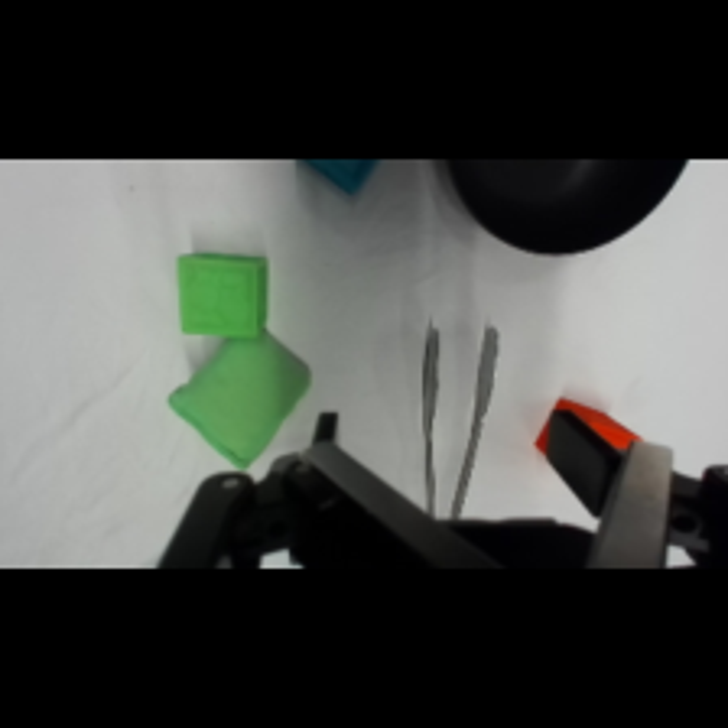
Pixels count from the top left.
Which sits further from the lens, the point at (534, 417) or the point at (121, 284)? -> The point at (534, 417).
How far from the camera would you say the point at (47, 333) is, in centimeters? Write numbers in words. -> Thirty-three centimetres.
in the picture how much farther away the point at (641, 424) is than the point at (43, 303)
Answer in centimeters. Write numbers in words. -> Eight centimetres.
